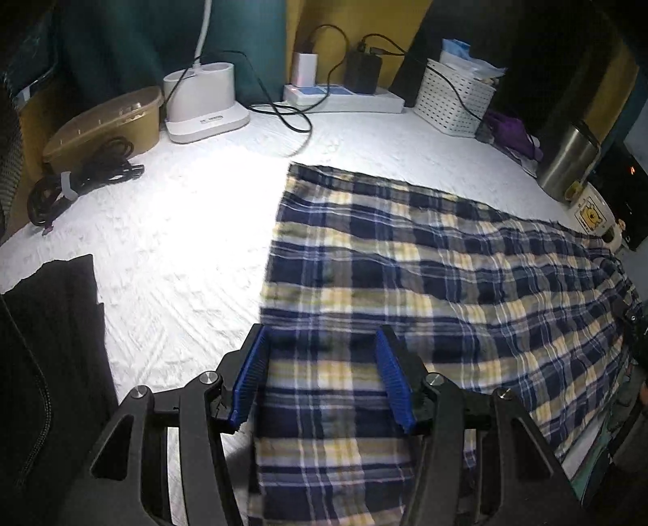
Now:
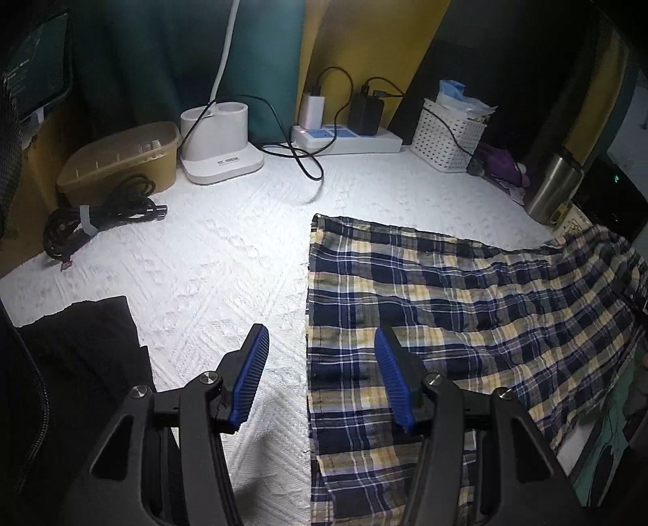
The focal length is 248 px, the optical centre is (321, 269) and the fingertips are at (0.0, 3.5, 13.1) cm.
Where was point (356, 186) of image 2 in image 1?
[346, 140]
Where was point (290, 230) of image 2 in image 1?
[266, 182]
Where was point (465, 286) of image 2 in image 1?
[465, 250]
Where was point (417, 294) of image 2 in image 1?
[405, 253]
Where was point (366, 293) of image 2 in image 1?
[340, 248]
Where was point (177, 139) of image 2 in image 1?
[158, 100]
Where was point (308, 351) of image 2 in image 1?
[260, 311]
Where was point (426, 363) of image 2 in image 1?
[407, 338]
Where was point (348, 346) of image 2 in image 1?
[309, 309]
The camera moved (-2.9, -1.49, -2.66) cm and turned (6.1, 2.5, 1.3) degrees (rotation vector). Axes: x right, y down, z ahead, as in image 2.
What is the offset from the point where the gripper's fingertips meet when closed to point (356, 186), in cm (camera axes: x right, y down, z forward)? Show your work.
Match in image 1: (346, 140)
Lens distortion: large, but it mostly cancels out here
Corrected for the turn = (346, 140) rotated by (-6.1, -2.5, -1.3) degrees = (332, 172)
Disparity in x = 332 - 356 = -24 px
Pixels from centre = 332 - 321 = 11 px
Depth = (focal length * move right - pixels from centre * move ahead) / disparity = (248 * (-2.9) - 11 * (-2.66)) / (-24) = (-719.2 - (-29.26)) / (-24) = -689.94 / (-24) = 28.7 cm
Right of the camera: about 4.2 cm
Down from the camera: about -10.1 cm
From the fingertips = (right, down, depth) - fingertips = (4.2, -10.1, 28.7) - (0.0, 3.5, 13.1) = (4.2, -13.6, 15.6) cm
Between the fingers? no
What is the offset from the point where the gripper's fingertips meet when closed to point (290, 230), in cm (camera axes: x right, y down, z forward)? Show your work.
Match in image 1: (266, 182)
Lens distortion: too large to triangulate
Depth by eye: about 22.8 cm
Right of the camera = (x - centre x) * depth / focal length = (290 - 321) * 22.8 / 248 = -2.9 cm
Down from the camera = (y - centre y) * depth / focal length = (230 - 269) * 22.8 / 248 = -3.6 cm
From the fingertips = (right, down, depth) - fingertips = (-2.9, -3.6, 22.8) - (0.0, 3.5, 13.1) = (-2.9, -7.1, 9.7) cm
Between the fingers? no
